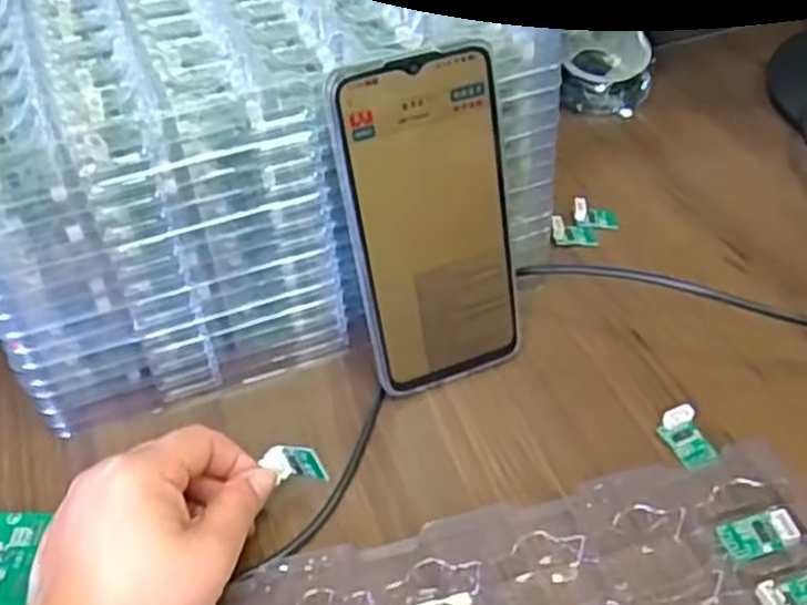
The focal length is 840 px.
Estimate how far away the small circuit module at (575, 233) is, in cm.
50.7
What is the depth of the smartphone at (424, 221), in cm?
38.7
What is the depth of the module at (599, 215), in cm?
52.2
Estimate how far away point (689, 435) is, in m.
0.388
